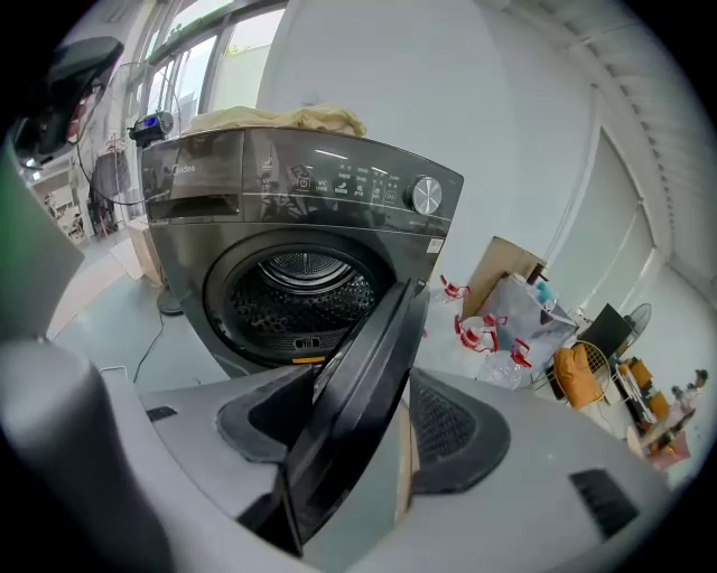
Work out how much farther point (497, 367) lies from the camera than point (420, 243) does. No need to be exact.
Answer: Compared with point (420, 243), point (497, 367) is farther from the lens by 33 centimetres.
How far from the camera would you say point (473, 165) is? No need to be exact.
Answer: Point (473, 165) appears at a camera distance of 77 centimetres.
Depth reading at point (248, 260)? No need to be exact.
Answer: Seen from the camera, point (248, 260) lies at a depth of 26 centimetres.
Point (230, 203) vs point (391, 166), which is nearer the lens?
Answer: Comparing point (230, 203) with point (391, 166), the nearer to the camera is point (230, 203).
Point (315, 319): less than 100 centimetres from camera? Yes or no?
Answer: Yes.
